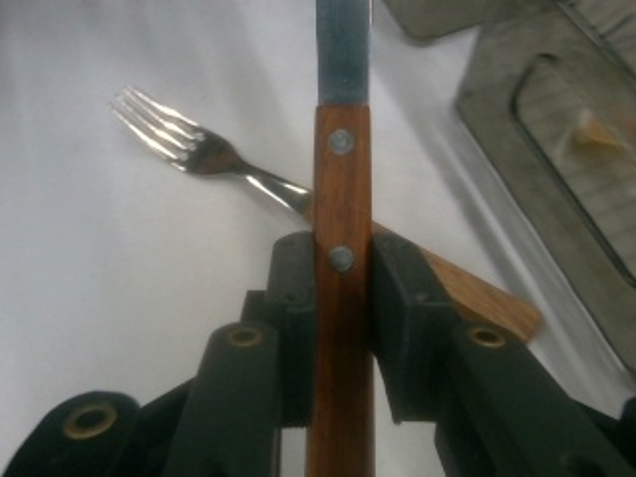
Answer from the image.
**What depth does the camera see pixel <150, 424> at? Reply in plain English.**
The distance from the camera to pixel <150, 424> is 6.1 cm.

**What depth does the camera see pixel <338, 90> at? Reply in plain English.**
The distance from the camera to pixel <338, 90> is 9.1 cm.

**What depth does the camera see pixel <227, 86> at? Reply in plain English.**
The distance from the camera to pixel <227, 86> is 21.8 cm.

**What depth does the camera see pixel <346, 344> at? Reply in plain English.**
The distance from the camera to pixel <346, 344> is 8.8 cm.

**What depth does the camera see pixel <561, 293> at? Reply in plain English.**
The distance from the camera to pixel <561, 293> is 17.4 cm.

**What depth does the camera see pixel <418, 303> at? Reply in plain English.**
The distance from the camera to pixel <418, 303> is 7.2 cm.

